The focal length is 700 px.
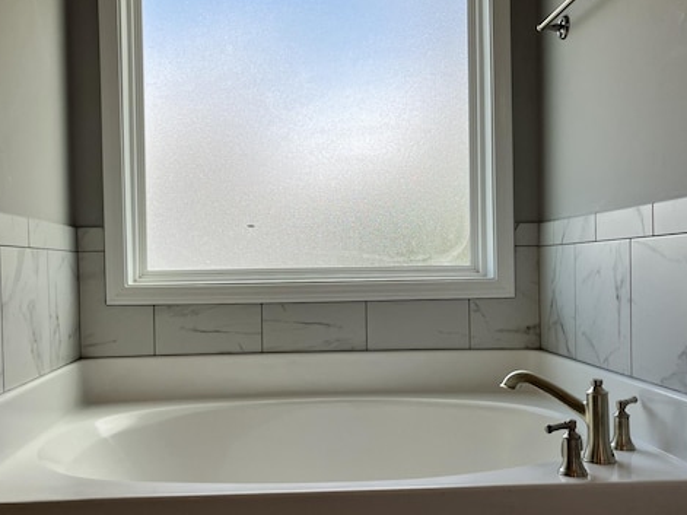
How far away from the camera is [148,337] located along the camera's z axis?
2.20 meters

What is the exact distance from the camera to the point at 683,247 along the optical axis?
1.45 m

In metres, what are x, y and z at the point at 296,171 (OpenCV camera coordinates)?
(-0.16, -0.29, 2.33)

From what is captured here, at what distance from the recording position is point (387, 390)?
2254 millimetres

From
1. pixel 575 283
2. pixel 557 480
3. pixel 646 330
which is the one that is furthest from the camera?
pixel 575 283

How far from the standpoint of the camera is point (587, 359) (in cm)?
193

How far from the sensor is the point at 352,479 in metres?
2.08

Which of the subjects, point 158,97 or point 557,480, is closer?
point 557,480

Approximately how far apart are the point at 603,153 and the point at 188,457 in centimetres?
142

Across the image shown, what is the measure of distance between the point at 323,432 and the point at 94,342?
0.77 metres

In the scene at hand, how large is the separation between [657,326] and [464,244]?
886 mm

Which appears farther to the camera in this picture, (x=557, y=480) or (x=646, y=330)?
(x=646, y=330)

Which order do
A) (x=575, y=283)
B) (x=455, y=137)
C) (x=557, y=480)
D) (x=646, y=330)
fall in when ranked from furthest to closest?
(x=455, y=137) → (x=575, y=283) → (x=646, y=330) → (x=557, y=480)

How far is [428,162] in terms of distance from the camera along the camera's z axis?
2.37 m

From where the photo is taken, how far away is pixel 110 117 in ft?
7.14

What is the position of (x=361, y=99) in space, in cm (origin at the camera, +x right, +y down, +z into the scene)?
(6, -53, 236)

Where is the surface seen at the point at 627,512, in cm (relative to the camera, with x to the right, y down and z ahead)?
(52, 47, 129)

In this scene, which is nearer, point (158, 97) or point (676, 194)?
point (676, 194)

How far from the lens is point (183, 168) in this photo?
2.30 m

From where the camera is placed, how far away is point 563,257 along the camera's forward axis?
2.10 meters

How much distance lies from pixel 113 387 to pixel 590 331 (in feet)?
4.67

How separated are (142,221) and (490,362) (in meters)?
1.22

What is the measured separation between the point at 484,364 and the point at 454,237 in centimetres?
43
